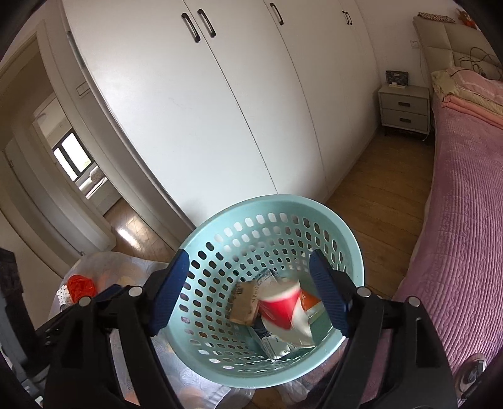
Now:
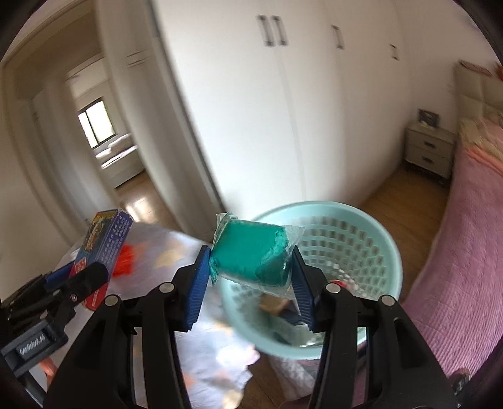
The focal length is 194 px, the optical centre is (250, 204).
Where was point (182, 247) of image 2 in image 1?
[136, 272]
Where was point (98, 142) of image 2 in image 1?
[78, 173]
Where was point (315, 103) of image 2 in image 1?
[264, 87]
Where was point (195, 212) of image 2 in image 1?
[176, 224]
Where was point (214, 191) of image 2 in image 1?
[174, 203]
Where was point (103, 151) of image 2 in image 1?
[85, 181]
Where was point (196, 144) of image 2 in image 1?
[142, 162]
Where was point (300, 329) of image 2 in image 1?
[268, 341]
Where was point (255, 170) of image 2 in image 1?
[210, 173]
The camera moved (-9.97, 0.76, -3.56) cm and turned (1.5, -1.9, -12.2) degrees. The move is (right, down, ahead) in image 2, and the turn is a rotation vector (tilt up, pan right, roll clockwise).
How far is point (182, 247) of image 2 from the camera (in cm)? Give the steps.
In image 1: (136, 272)
Lens distortion: too large to triangulate
Depth: about 34.5 cm
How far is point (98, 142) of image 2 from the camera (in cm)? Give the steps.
In image 1: (78, 173)
Lens distortion: too large to triangulate
Depth: about 368.5 cm
